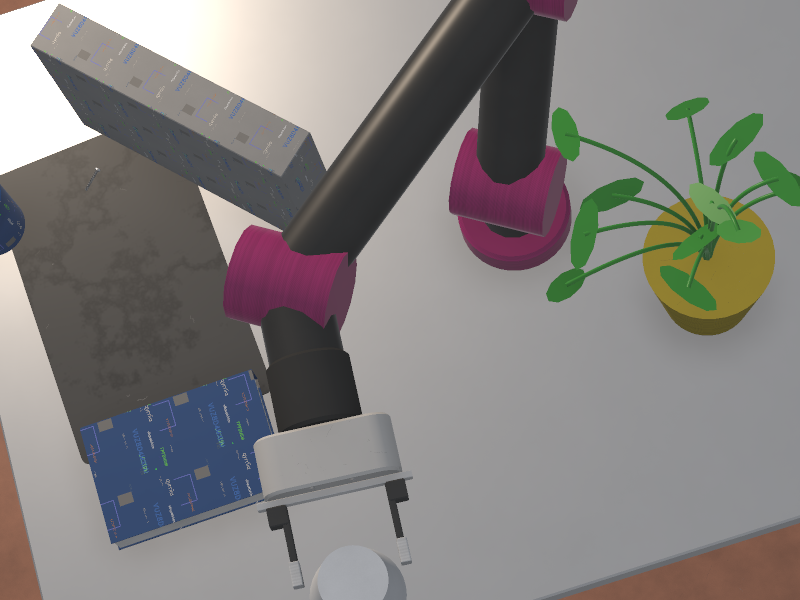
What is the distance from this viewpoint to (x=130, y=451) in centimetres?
200.9

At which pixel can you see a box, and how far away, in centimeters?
(180, 118), 193.6 centimeters

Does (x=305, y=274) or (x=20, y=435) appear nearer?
(x=305, y=274)

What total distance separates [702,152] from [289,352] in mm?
536

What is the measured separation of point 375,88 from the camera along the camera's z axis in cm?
213.2

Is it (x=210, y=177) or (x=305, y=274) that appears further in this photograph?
(x=210, y=177)

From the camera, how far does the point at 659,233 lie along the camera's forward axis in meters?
1.930

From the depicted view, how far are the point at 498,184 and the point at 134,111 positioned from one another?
35.5cm

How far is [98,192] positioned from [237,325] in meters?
0.210

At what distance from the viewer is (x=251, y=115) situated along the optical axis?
6.324ft

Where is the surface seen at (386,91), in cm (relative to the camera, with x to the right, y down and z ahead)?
(-1.2, -17.8, 178.5)

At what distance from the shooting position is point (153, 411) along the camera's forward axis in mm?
2019

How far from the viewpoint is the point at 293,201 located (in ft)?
6.442

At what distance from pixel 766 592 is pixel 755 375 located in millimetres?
726

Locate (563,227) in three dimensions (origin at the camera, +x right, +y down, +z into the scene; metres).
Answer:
(0.159, -0.070, 2.024)

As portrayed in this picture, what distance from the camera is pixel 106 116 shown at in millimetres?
2070

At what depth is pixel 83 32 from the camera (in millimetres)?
1976

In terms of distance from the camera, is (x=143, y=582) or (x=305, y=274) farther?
(x=143, y=582)
